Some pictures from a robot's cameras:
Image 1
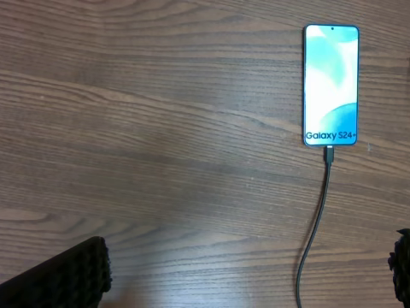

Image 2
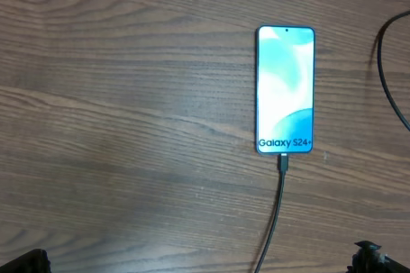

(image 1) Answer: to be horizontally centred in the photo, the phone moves left.
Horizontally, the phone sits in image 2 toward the right.
